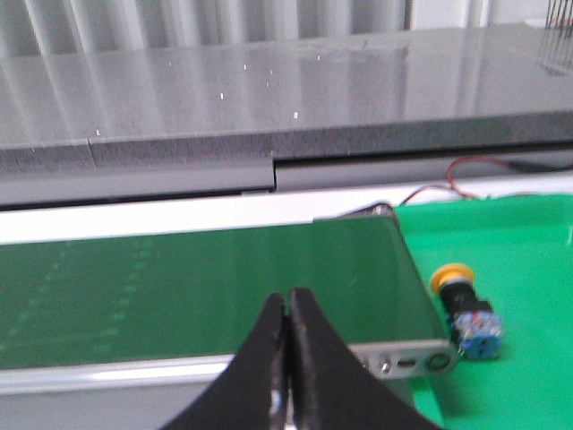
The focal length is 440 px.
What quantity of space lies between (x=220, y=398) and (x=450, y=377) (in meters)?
0.320

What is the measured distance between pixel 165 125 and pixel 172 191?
0.089 meters

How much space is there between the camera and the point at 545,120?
1.818 feet

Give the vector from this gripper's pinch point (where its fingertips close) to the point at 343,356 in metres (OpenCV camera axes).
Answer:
(0.008, -0.004, -0.036)

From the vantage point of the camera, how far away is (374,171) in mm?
603

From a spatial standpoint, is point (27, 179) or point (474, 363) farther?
point (27, 179)

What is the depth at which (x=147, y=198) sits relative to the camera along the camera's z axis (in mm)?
618

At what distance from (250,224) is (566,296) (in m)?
0.337

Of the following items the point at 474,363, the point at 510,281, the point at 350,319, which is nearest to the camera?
the point at 350,319

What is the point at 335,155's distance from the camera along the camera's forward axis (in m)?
0.573

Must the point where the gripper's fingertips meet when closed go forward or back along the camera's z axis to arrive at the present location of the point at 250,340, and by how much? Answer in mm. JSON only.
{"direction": "back", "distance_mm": 29}

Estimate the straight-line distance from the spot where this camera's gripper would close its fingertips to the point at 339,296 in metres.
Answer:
0.217

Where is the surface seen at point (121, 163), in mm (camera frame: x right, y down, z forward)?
(-210, -53, 572)

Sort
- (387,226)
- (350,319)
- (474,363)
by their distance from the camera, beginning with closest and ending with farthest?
(350,319), (474,363), (387,226)

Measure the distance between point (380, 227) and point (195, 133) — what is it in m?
0.281

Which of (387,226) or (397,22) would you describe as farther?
(397,22)

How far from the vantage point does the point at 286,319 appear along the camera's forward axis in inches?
3.79

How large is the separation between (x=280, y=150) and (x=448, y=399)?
1.136ft

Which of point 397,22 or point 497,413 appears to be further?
point 397,22

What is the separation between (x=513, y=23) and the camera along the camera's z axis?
3.571ft

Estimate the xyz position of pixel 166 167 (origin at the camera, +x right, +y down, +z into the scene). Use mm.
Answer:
(-153, -48, 580)

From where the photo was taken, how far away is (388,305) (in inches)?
12.44

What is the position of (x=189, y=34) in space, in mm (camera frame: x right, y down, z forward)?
(-217, -392, 1023)

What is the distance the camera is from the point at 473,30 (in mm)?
1053

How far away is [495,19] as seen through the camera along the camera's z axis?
110.3 centimetres

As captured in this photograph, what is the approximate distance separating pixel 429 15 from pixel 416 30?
61mm

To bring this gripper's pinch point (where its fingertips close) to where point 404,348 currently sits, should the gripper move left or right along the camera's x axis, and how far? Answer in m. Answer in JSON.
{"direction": "right", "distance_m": 0.073}
